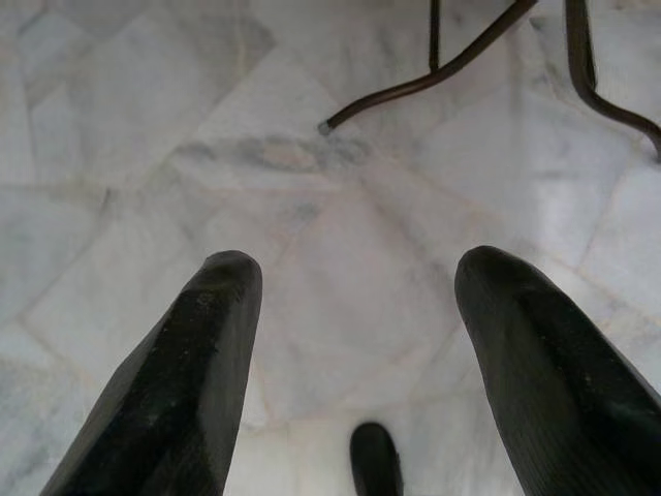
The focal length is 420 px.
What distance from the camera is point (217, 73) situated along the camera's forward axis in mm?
867

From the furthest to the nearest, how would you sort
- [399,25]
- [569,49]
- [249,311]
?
[399,25], [569,49], [249,311]

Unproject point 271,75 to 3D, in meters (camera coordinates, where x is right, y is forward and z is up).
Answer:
(-0.127, 0.859, 0.355)

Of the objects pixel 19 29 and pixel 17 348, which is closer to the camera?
pixel 17 348

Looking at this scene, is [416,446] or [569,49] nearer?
[569,49]

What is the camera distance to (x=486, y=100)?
818mm

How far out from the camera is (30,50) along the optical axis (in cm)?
91.6

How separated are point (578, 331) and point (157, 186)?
2.751 ft

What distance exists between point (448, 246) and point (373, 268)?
0.134m

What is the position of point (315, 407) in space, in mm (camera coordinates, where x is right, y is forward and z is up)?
(-27, 648, -244)

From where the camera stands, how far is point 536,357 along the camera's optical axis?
0.219 feet

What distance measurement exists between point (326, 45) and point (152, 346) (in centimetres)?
92.2

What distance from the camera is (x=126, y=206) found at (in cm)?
79.8

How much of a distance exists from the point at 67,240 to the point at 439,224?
689 mm

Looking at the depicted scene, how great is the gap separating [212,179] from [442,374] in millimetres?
535

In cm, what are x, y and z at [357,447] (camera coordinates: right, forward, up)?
(3.7, 61.7, -29.2)

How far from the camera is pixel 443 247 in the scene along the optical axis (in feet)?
2.346

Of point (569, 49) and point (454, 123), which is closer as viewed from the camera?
point (569, 49)

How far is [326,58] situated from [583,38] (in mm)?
484

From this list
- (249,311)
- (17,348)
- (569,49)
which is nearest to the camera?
(249,311)

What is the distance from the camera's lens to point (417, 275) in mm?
701

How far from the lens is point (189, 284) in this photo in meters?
0.080

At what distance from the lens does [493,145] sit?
2.575ft
